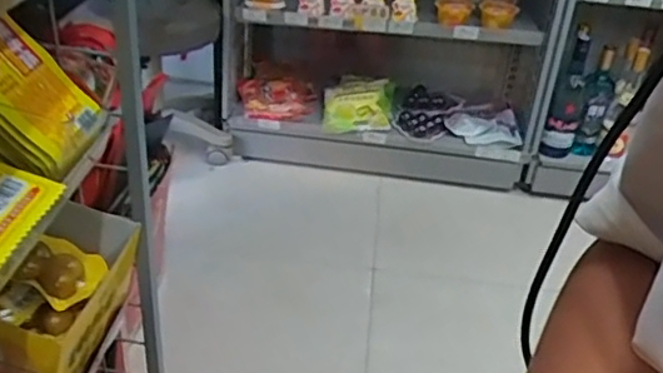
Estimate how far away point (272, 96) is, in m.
1.754
